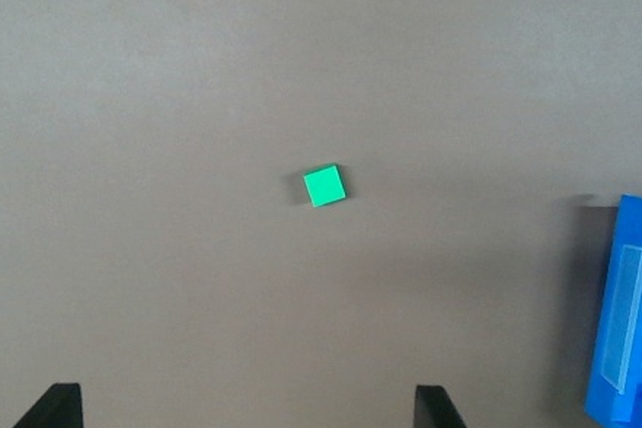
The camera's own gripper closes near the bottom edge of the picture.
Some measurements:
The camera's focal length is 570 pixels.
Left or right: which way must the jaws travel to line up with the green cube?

Right

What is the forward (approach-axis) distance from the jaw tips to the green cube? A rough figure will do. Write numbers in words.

Four hundred forty-two millimetres

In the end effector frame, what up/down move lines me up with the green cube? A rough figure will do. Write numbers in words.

Fifty-three millimetres up

